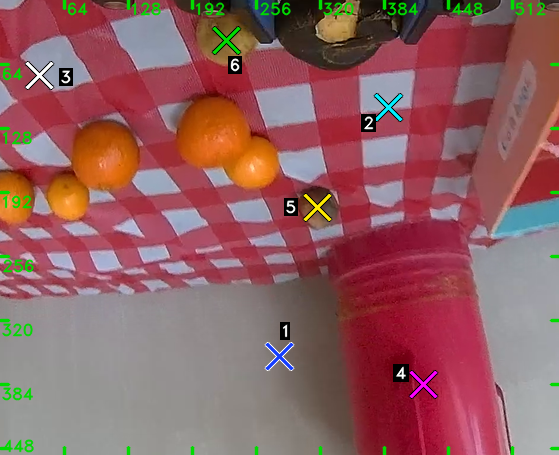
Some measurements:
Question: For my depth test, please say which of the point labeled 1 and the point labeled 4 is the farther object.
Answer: point labeled 1

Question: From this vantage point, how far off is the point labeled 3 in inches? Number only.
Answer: 8.0

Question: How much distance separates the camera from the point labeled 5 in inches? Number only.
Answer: 12.7

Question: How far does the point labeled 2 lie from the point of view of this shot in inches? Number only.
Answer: 9.7

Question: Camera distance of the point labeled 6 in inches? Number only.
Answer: 6.4

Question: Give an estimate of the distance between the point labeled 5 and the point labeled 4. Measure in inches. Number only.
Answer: 7.1

